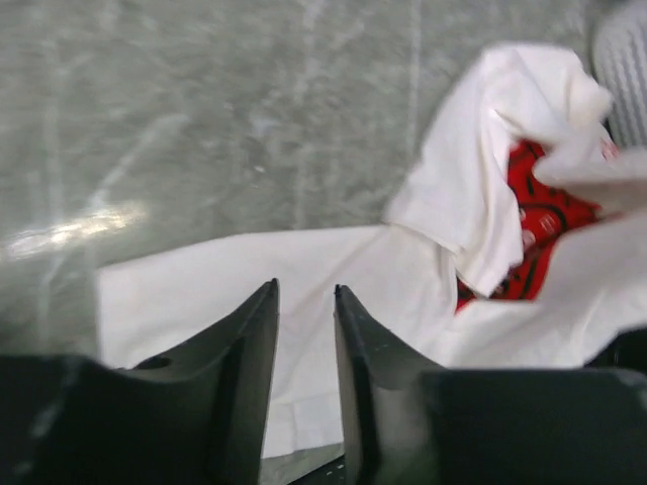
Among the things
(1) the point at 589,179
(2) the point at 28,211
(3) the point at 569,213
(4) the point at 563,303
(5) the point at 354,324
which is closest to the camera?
(5) the point at 354,324

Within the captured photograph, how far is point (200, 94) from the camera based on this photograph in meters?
0.31

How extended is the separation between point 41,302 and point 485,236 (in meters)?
0.37

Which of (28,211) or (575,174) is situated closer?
(28,211)

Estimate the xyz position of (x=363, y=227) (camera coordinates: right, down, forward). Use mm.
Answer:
(36, -15, 350)

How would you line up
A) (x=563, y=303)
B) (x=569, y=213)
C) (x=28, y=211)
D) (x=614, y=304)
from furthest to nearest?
(x=569, y=213)
(x=563, y=303)
(x=614, y=304)
(x=28, y=211)

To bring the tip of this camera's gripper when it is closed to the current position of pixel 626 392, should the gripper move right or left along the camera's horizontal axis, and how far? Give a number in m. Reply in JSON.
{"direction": "right", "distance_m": 0.031}

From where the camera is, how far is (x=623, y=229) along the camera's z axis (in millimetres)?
329

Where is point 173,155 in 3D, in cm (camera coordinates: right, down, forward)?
(-11.4, -6.9, 30.2)

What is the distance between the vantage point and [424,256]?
0.37 metres

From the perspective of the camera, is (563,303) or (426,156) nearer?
(563,303)

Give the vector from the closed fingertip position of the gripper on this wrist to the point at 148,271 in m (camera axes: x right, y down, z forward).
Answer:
(-0.119, 0.001, 0.135)

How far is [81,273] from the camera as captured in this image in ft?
0.92

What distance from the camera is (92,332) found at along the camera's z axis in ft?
0.92

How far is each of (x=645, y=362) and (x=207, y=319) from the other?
43.4 cm

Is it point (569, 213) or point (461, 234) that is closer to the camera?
point (461, 234)

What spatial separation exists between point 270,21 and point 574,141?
0.33 meters

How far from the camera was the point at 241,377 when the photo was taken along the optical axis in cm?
8.3

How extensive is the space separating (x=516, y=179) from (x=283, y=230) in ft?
0.83

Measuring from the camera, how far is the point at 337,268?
1.124ft

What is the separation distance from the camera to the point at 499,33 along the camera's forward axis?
0.41 m

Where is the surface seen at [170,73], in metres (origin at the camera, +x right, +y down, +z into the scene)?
(-0.117, -0.133, 0.303)

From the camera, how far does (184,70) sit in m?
0.31

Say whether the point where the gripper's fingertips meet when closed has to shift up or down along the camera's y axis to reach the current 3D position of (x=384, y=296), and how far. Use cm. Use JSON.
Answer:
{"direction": "down", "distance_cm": 2.9}

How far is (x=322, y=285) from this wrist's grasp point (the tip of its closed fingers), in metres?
0.19

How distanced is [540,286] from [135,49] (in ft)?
1.30

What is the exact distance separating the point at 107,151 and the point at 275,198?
12.9 cm
